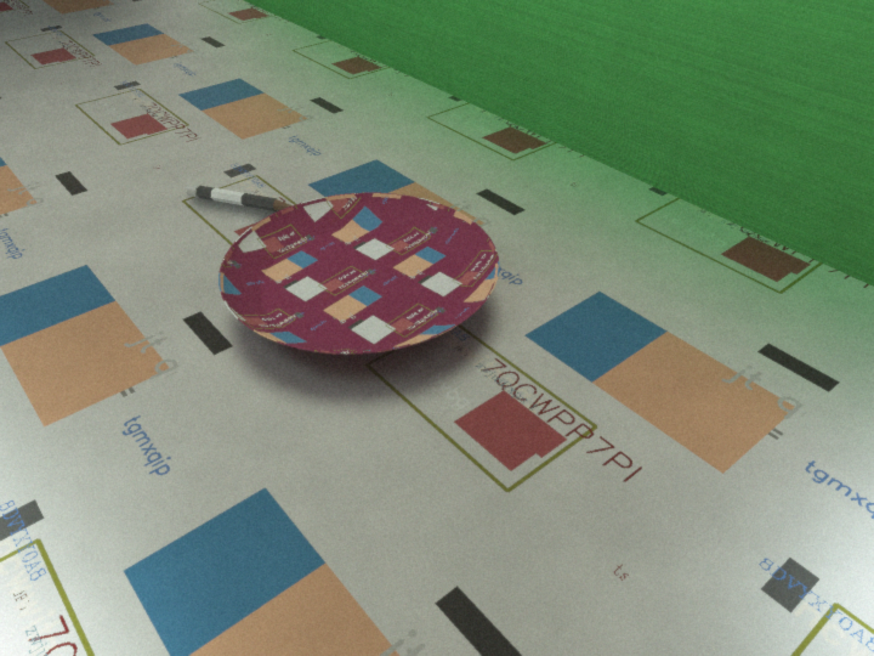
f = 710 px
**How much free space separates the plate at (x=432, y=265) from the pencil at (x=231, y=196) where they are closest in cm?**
2.6

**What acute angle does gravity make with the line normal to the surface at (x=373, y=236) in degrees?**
0

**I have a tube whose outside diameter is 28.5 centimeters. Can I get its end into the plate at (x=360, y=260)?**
no

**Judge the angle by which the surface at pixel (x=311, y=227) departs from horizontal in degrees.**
29

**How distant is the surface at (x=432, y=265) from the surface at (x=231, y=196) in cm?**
19.7

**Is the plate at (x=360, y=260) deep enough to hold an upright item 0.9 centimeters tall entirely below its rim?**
yes

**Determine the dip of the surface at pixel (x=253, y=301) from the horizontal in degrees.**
28

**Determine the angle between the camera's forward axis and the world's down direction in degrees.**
50

